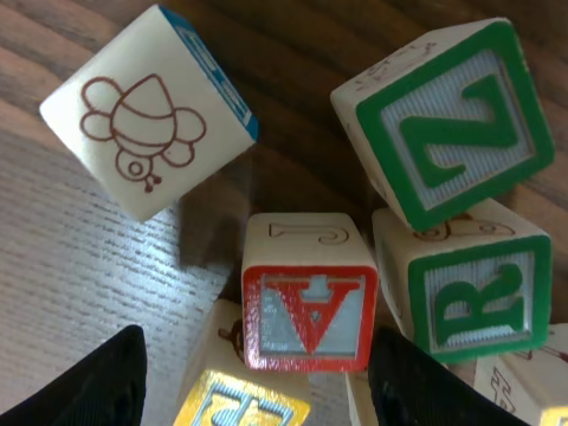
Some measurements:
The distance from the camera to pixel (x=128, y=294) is 11.7 centimeters.
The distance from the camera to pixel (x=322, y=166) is 10.5 centimeters.
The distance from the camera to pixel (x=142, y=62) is 6.5 centimeters.
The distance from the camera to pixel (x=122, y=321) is 12.0 centimeters.
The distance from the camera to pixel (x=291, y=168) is 10.5 centimeters.
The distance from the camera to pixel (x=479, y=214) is 9.1 centimeters.
